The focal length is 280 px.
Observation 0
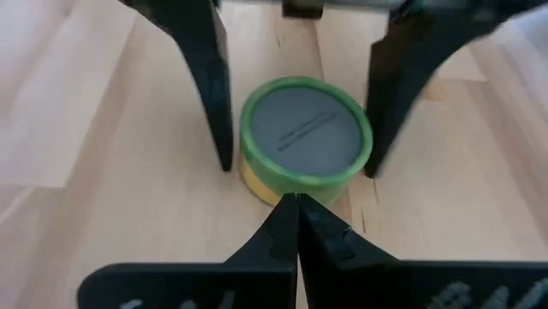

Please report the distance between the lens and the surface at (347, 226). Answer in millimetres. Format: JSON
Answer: {"value_mm": 76}
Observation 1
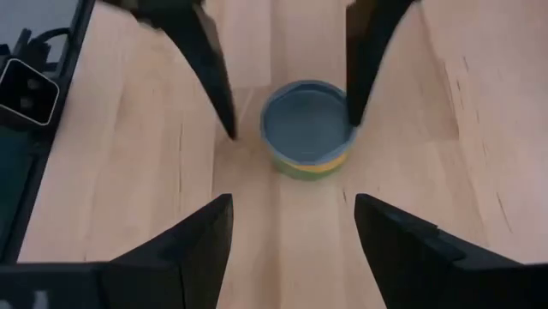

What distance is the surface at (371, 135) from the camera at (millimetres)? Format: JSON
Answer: {"value_mm": 209}
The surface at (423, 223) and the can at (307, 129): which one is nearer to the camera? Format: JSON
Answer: {"value": "surface at (423, 223)"}
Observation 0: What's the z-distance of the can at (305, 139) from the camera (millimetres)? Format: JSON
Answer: {"value_mm": 128}
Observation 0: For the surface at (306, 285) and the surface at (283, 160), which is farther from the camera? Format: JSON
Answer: {"value": "surface at (283, 160)"}
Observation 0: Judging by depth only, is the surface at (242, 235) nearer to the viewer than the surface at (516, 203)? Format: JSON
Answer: {"value": true}
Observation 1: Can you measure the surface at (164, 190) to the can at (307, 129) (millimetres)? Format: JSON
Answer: {"value_mm": 118}
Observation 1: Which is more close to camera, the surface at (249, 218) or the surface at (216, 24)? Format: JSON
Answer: {"value": "surface at (249, 218)"}
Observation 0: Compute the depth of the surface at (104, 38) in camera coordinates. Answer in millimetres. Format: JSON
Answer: {"value_mm": 191}
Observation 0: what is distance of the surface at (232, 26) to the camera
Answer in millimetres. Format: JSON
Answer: {"value_mm": 214}
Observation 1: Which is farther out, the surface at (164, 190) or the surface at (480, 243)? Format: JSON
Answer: {"value": "surface at (164, 190)"}
